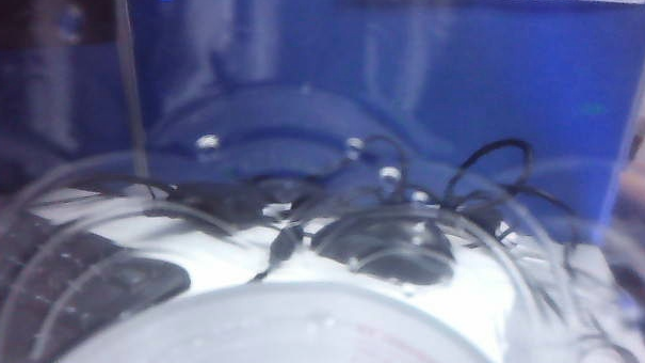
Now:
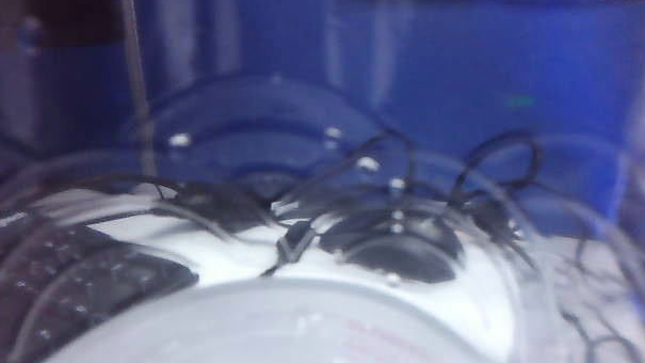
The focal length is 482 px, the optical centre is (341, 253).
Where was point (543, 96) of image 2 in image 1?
[537, 101]
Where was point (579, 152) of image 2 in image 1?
[573, 156]
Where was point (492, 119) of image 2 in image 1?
[486, 123]
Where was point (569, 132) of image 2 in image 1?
[563, 137]
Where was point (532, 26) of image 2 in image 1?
[527, 31]
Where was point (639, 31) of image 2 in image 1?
[633, 37]
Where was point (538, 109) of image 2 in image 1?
[533, 114]
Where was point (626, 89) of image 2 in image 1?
[620, 94]
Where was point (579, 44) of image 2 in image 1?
[573, 49]
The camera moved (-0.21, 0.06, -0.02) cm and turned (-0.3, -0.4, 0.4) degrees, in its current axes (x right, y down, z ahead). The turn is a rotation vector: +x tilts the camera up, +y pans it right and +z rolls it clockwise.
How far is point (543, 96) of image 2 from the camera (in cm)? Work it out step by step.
Same point in image 1: (537, 101)
Lens distortion: small
Corrected for the turn = (537, 101) rotated by (0.3, 0.4, -0.4) degrees = (540, 96)
Parallax in x = 540 - 543 = -3 px, too small to triangulate
Depth ~ 49.6 cm
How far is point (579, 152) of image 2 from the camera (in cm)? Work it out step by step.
Same point in image 1: (573, 156)
Lens distortion: small
Corrected for the turn = (573, 156) rotated by (0.3, 0.4, -0.4) degrees = (577, 151)
Parallax in x = 577 - 579 = -2 px, too small to triangulate
Depth ~ 51.0 cm
